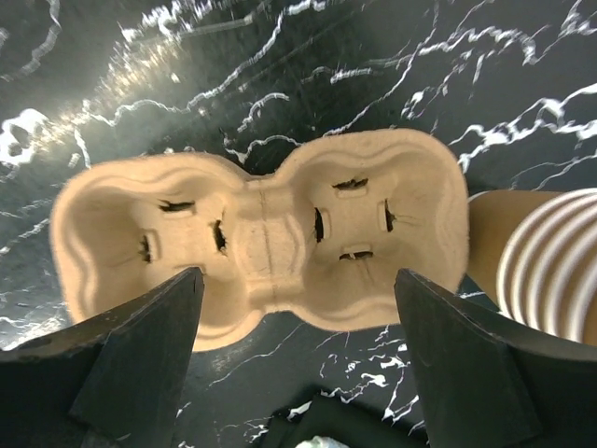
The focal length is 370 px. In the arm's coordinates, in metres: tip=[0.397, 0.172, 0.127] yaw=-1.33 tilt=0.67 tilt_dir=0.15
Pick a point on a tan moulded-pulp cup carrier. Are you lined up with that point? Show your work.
Tan moulded-pulp cup carrier: pixel (312, 240)
Spot straight below the gripper: (293, 250)
Gap right in the image ≈ 0.011 m
Gap up in the image ≈ 0.000 m
Image right, in the arm's axes = (cos(yaw), sin(yaw)) = (cos(-1.33), sin(-1.33)) = (0.238, -0.971)
Image up, in the arm's axes = (-sin(yaw), cos(yaw)) = (0.971, 0.238)
Move = gap right × image right + gap up × image up = 0.011 × (0.238, -0.971) + 0.000 × (0.971, 0.238) = (0.003, -0.011) m
Target = tip + move = (0.397, 0.172) + (0.003, -0.011) = (0.400, 0.161) m
Length of the move = √(0.003² + (-0.011)²) = 0.011 m
Lined up (within 0.02 m)? 0.011 < 0.02, so yes
